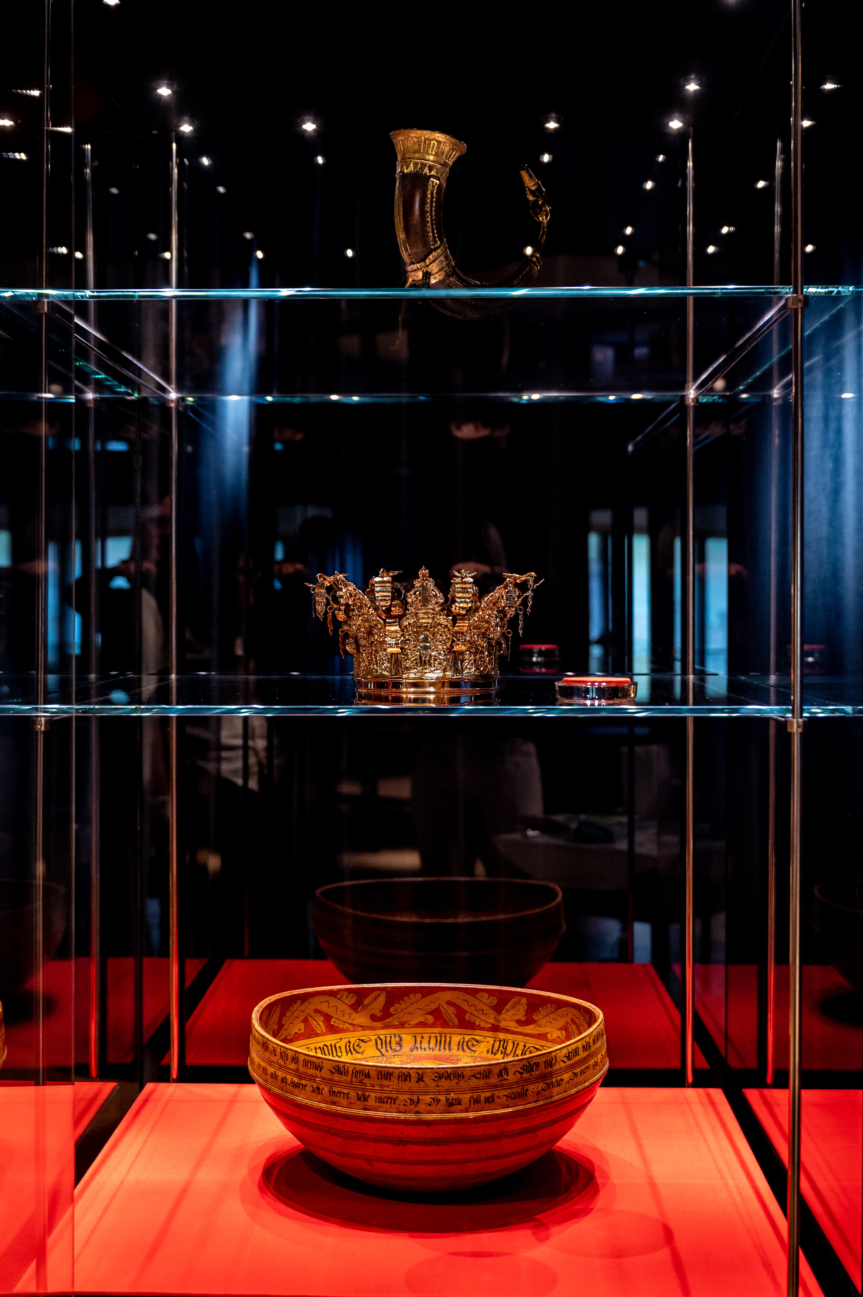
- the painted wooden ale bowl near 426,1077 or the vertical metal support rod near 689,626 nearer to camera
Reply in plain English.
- the painted wooden ale bowl
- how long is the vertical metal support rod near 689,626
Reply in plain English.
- I make the vertical metal support rod near 689,626 about 0.97 m.
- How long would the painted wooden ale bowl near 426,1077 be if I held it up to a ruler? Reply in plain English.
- Around 0.30 m, longest side.
